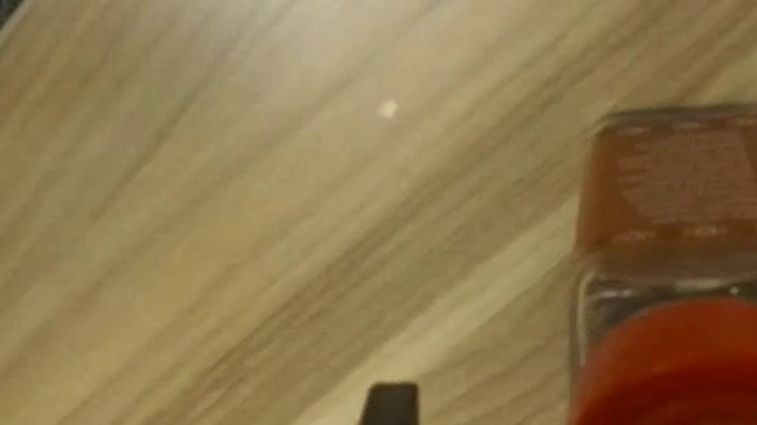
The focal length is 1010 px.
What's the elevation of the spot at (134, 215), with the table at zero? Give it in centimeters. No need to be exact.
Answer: 0 cm
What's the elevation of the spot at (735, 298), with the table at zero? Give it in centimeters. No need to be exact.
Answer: 9 cm
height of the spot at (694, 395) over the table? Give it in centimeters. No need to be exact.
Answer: 11 cm
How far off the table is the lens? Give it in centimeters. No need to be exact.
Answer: 22 cm
